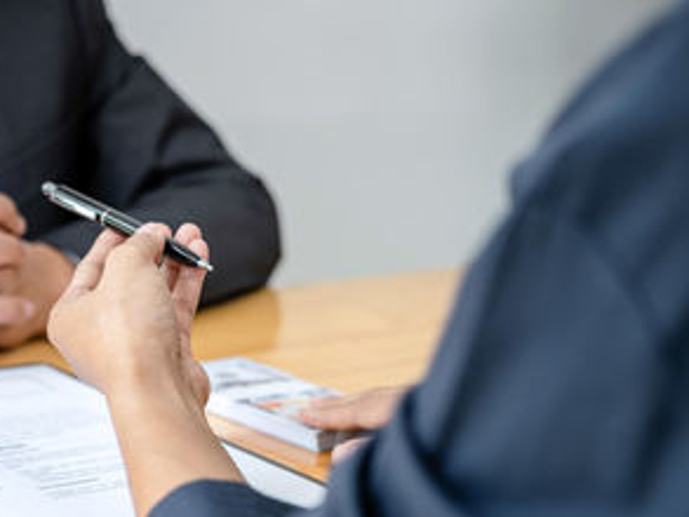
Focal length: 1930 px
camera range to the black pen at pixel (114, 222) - 98.2 centimeters
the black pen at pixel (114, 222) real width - 0.9 centimeters
